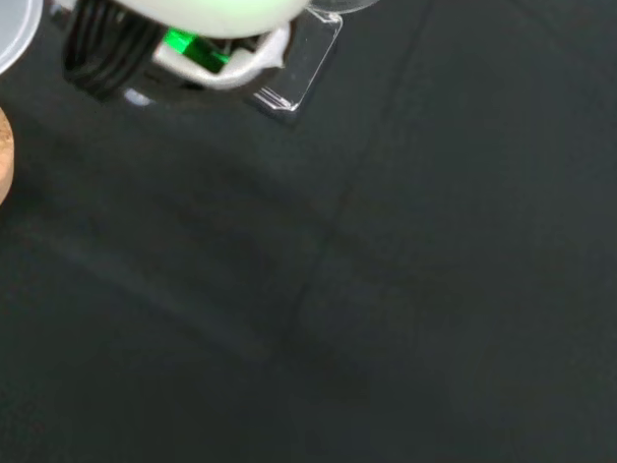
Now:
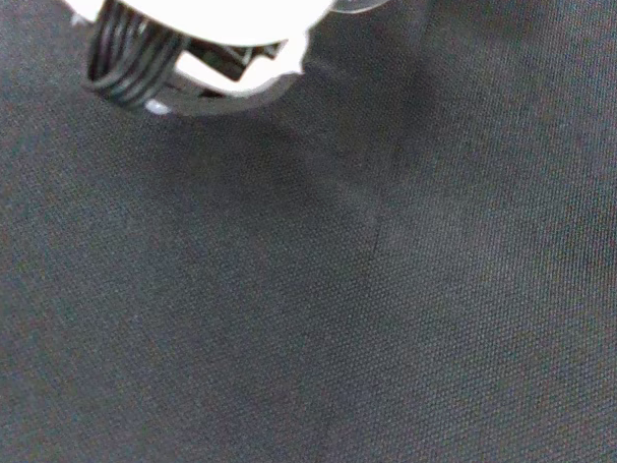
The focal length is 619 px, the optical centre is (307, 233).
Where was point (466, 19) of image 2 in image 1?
[311, 301]
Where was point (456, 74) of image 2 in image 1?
[303, 324]
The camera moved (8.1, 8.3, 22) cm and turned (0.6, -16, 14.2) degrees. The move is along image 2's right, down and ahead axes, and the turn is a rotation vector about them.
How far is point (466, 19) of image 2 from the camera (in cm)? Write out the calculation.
In image 1: (311, 301)
Lens distortion: small
Corrected for the turn = (311, 301) rotated by (-0.6, 16, -14.2) degrees = (506, 285)
Disparity in y = 285 - 19 = 266 px
Pixels from centre = 285 - 233 = 52 px
Depth = (focal length × move down - pixels from centre × move ahead) / disparity = (619 × 8.3 - 52 × 22) / 266 = (5137.7 - 1144) / 266 = 3993.7 / 266 = 15.0 cm
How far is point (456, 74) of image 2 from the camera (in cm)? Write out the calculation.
In image 1: (303, 324)
Lens distortion: small
Corrected for the turn = (303, 324) rotated by (-0.6, 16, -14.2) degrees = (503, 311)
Disparity in y = 311 - 74 = 237 px
Pixels from centre = 311 - 233 = 78 px
Depth = (focal length × move down - pixels from centre × move ahead) / disparity = (619 × 8.3 - 78 × 22) / 237 = (5137.7 - 1716) / 237 = 3421.7 / 237 = 14.4 cm
